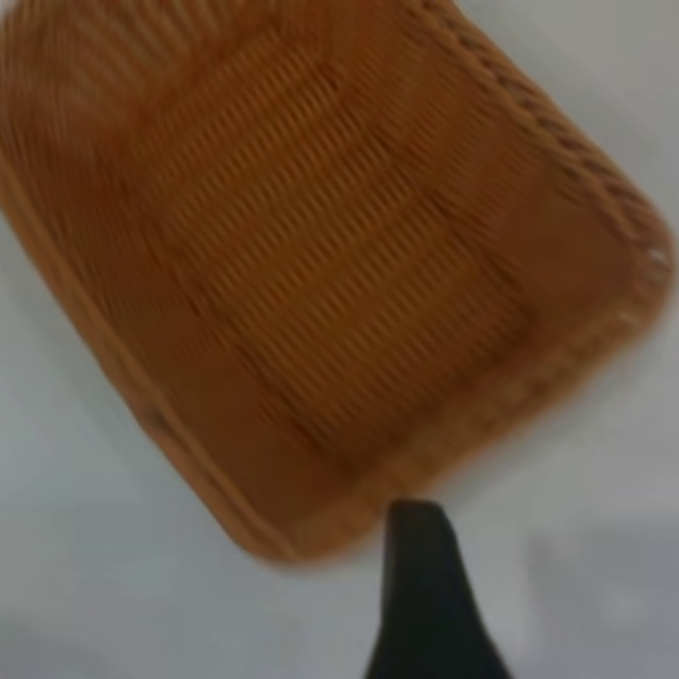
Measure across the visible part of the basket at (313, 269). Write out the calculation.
Real size ≈ 20.5 cm
Opposite edges: (86, 344), (500, 50)
Size in pixels = √((500 − 86)² + (344 − 50)²) = 508 px
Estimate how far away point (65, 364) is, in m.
0.469
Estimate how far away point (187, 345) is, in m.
0.409
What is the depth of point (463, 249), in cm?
41.2
